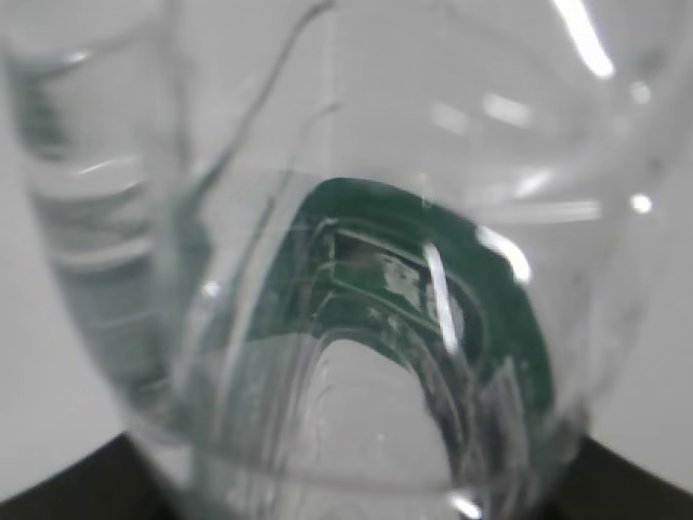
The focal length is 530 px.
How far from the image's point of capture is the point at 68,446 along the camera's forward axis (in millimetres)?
312

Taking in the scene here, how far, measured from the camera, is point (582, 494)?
6.2cm

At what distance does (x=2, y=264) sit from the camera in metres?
0.25

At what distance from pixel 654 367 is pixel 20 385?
321mm

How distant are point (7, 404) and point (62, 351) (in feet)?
0.15

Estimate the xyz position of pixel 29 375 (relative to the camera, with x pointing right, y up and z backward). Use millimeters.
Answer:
(-164, -69, -276)

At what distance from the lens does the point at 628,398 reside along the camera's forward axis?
10.64 inches

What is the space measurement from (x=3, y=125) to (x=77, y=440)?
18.4 cm

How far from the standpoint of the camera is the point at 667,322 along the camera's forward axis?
27.7 cm

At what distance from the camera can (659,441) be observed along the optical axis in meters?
0.27

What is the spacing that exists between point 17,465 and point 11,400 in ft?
0.12

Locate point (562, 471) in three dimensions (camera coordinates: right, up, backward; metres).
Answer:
(0.027, -0.029, -0.068)

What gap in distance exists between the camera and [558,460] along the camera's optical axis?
7.2cm

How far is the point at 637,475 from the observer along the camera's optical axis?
0.222ft

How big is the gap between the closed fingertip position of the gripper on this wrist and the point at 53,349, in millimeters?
238

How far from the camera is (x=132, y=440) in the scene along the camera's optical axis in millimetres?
77

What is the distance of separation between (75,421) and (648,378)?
0.32 metres

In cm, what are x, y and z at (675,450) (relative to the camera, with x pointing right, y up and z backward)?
(16.4, -10.5, -26.8)

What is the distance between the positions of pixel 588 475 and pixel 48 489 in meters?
0.07

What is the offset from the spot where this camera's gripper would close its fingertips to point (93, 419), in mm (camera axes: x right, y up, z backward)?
(-156, -85, -210)
